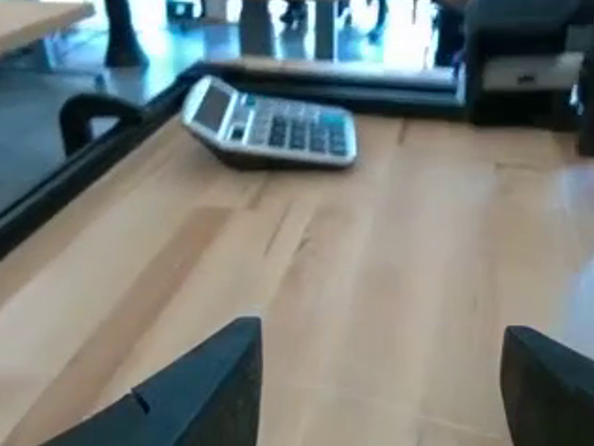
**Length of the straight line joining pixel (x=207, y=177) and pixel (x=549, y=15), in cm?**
34.9 cm

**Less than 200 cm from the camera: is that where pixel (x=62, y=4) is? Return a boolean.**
True

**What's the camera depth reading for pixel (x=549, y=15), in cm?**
18.4 cm

